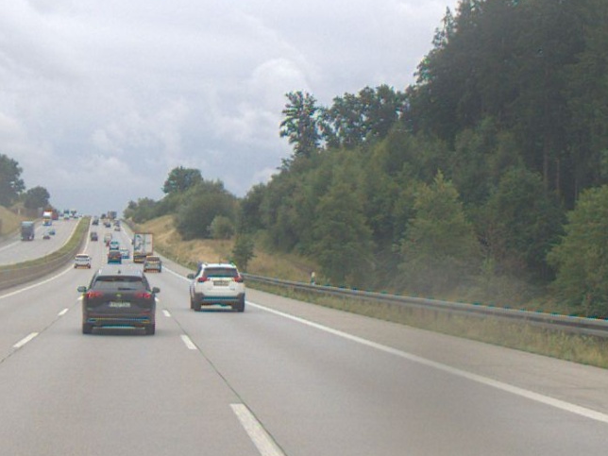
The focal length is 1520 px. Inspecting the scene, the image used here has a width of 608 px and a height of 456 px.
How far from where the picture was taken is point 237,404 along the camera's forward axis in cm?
1769

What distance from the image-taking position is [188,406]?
17.3 meters

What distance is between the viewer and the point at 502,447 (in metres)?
14.1

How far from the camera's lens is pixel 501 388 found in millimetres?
21040

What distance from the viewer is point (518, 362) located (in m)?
27.4

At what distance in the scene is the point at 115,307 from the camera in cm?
3313

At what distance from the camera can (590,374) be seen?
24.6 m

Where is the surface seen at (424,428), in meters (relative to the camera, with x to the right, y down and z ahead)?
(1.20, 1.92, 15.53)

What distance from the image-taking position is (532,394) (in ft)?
66.2

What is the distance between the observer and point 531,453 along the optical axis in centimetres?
1355
